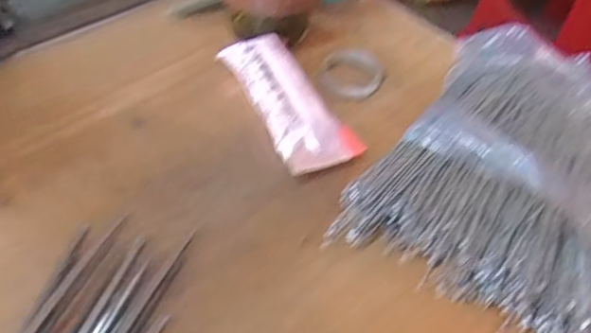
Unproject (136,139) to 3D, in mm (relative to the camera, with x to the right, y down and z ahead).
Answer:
(-106, -18, 383)

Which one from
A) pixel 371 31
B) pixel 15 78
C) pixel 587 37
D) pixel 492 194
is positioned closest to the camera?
pixel 492 194

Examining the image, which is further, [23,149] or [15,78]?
[15,78]

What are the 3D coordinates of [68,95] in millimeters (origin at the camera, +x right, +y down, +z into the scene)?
(-163, -51, 410)

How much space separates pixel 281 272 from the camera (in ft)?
1.04

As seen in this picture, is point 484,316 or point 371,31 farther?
point 371,31

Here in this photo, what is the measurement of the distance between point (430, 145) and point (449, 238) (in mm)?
63

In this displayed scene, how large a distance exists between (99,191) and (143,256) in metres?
0.06

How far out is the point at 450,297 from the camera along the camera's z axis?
31.9 centimetres

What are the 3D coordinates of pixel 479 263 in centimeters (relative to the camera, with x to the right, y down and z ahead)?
(10.5, 5.6, 32.7)

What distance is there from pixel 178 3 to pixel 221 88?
0.374 feet

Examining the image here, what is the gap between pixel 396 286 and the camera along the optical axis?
0.32 metres

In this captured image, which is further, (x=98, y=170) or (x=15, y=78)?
(x=15, y=78)

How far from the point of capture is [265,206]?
1.148ft

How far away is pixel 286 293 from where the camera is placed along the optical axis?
309 millimetres

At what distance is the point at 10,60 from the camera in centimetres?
42.8

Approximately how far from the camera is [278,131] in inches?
14.92

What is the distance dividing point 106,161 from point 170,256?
88 millimetres

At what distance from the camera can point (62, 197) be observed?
0.34 meters

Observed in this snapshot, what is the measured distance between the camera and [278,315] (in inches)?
11.83

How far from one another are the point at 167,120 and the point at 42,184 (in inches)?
3.67

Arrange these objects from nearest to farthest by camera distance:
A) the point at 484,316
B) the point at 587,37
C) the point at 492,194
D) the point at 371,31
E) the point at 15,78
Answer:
the point at 484,316 < the point at 492,194 < the point at 15,78 < the point at 371,31 < the point at 587,37

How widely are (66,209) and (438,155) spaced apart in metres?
0.23
